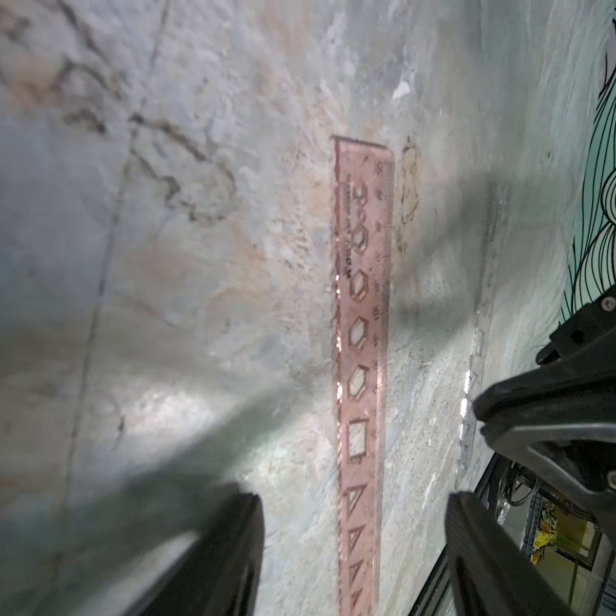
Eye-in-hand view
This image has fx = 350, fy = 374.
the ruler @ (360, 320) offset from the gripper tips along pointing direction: 49 mm
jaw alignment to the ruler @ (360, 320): 3 mm right, 29 mm up
